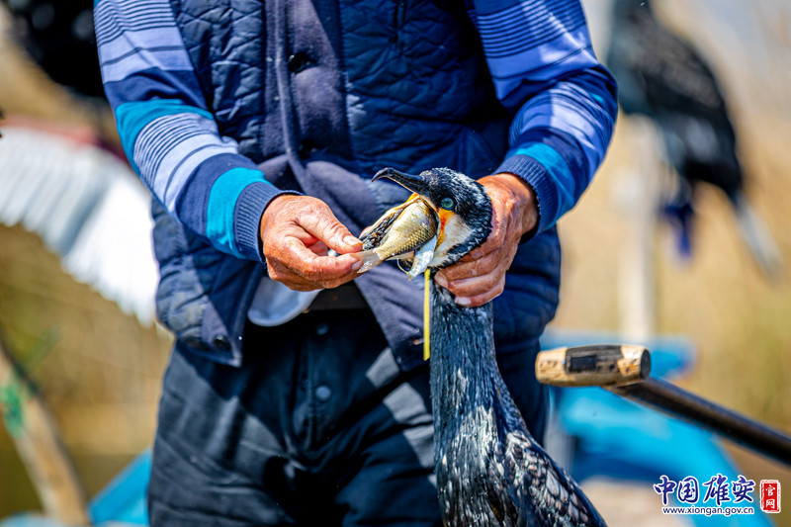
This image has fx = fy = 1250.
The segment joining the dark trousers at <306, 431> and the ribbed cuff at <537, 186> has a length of 0.35 m.
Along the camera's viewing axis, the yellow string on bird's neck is 1.22 m out.
